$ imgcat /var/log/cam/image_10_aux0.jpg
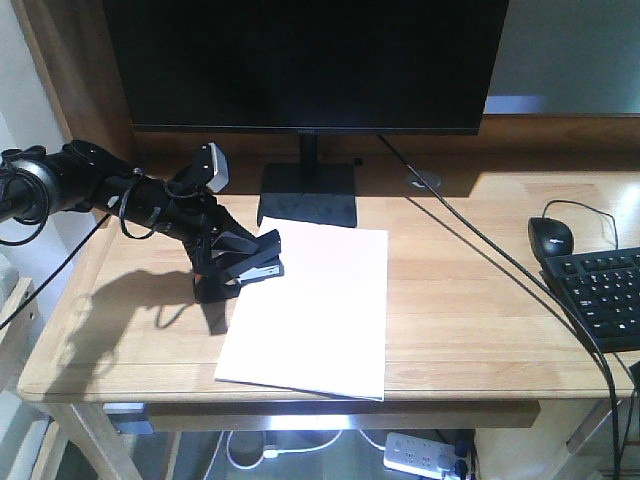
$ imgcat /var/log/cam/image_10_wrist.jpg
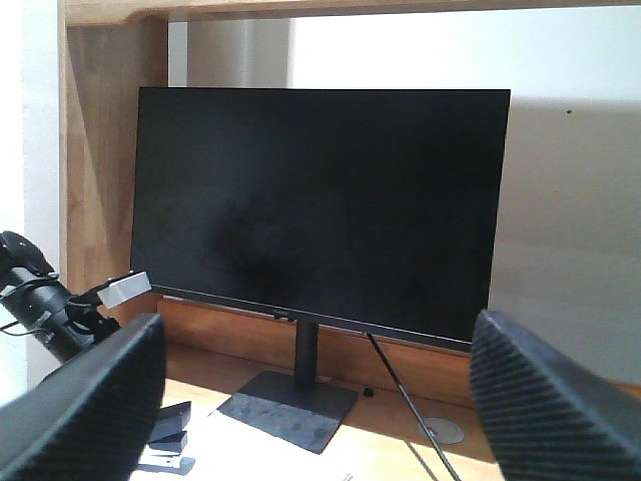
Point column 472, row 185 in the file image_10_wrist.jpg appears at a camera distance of sixty-one centimetres.
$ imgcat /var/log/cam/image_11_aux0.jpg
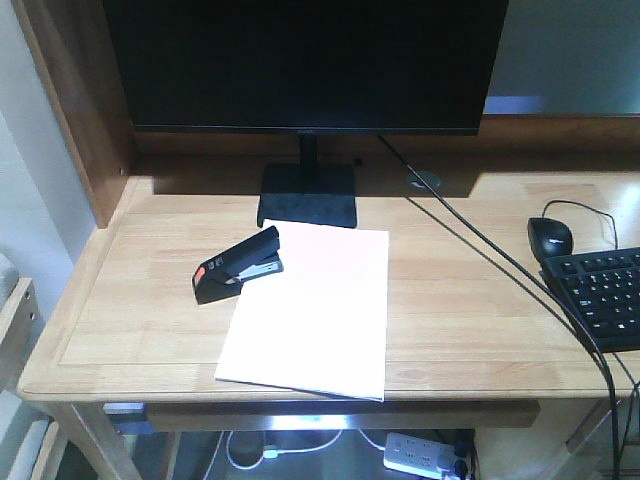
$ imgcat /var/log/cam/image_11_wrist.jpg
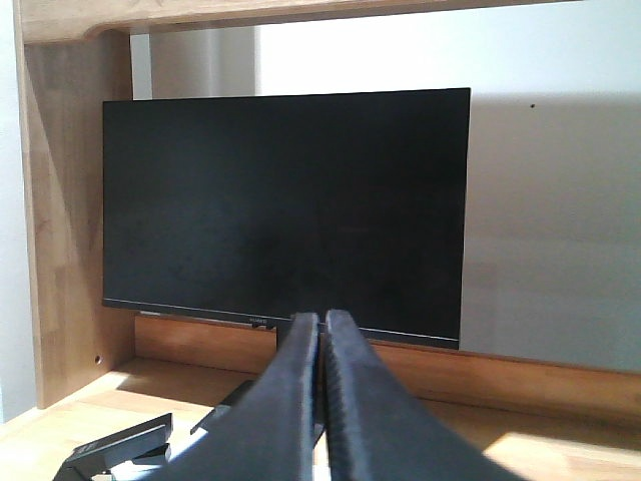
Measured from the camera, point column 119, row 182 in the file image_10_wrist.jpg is eighty-four centimetres away.
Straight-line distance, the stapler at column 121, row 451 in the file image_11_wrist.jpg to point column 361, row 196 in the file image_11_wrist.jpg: forty-two centimetres.
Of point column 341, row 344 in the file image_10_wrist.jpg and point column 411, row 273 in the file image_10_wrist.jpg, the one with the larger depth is point column 341, row 344 in the file image_10_wrist.jpg.
